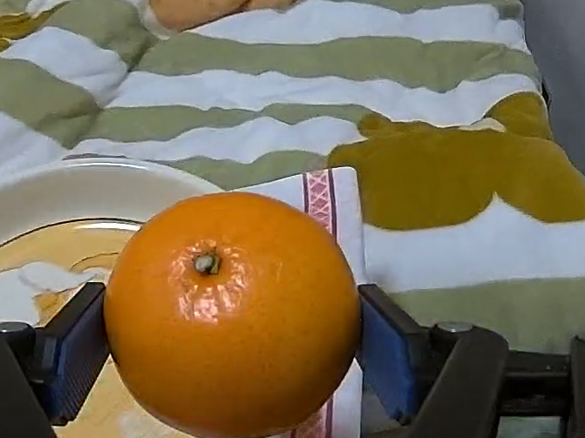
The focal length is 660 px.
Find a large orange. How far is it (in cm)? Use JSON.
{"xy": [229, 307], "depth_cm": 11.3}
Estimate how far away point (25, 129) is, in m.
0.64
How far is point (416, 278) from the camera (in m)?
0.43
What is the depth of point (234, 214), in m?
0.13
